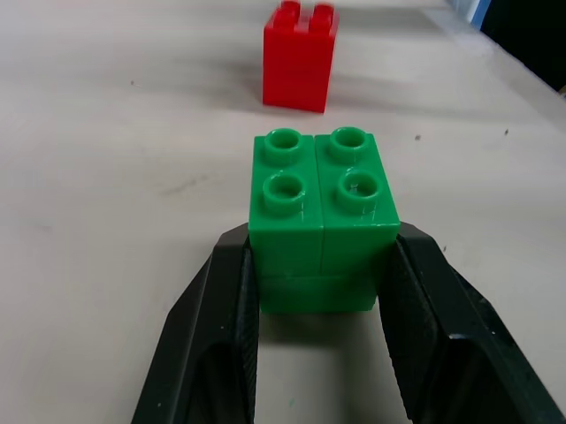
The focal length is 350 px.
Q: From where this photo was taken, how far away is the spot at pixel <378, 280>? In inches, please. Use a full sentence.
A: The spot at pixel <378, 280> lies at roughly 3.5 inches from the camera.
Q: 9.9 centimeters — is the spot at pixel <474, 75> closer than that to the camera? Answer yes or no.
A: No
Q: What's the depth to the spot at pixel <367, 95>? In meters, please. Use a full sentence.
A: The spot at pixel <367, 95> lies at roughly 0.189 meters from the camera.
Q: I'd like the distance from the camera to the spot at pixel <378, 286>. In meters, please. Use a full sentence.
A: The spot at pixel <378, 286> appears at a camera distance of 0.092 meters.
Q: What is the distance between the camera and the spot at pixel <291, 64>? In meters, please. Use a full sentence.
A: From the lens, the spot at pixel <291, 64> is about 0.164 meters away.
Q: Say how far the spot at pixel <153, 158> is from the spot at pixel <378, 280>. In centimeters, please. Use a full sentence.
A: The distance of the spot at pixel <153, 158> from the spot at pixel <378, 280> is about 10.1 centimeters.
